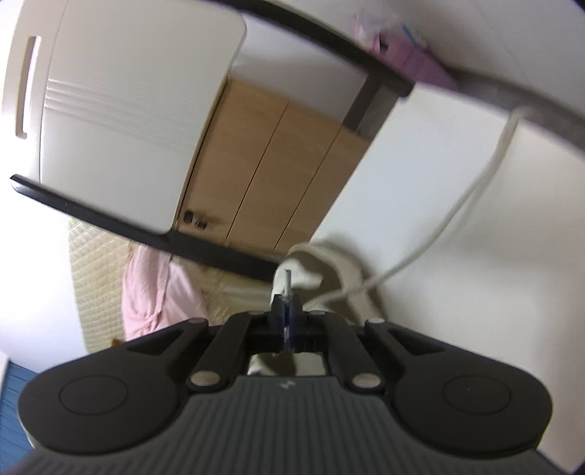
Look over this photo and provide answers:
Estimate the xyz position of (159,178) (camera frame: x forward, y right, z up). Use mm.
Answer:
(301, -154, 70)

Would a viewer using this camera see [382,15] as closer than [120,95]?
No

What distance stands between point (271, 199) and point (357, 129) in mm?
603

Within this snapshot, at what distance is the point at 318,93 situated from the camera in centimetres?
96.4

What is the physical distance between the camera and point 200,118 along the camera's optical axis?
0.865 feet

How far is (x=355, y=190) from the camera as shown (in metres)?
0.307

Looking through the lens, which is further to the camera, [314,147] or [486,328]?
[314,147]

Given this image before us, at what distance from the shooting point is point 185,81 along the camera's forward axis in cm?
23.7

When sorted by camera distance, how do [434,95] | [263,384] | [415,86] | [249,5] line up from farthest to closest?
[415,86] → [434,95] → [249,5] → [263,384]

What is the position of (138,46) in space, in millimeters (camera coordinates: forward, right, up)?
(203, -155, 199)

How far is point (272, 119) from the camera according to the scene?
57.5 cm

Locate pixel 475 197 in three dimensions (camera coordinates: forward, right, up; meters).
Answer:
(0.164, 0.138, 0.028)

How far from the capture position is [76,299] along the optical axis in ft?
3.880

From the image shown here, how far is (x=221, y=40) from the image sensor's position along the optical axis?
0.703ft

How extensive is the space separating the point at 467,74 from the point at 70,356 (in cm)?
302.5

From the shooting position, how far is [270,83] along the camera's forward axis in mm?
911

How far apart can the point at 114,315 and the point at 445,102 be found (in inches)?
63.92

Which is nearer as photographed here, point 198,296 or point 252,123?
point 252,123

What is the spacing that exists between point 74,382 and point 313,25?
0.300m

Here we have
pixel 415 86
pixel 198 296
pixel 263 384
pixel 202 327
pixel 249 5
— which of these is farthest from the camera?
pixel 198 296

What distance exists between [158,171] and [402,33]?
605mm

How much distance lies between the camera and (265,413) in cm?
4.5

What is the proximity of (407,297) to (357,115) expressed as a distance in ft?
3.349
